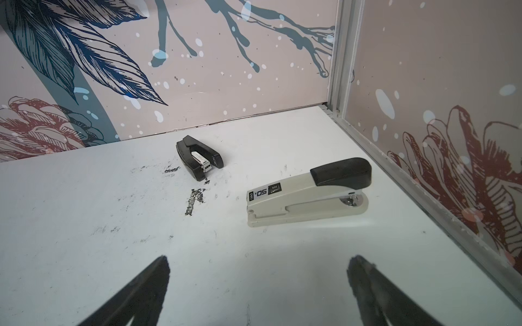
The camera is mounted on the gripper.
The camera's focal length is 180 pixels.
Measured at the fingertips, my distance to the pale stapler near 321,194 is 132 millimeters.
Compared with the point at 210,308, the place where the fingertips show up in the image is higher.
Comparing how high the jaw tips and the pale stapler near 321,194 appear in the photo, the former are lower.
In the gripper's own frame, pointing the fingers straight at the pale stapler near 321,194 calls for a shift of 71 millimeters right and 37 millimeters down.
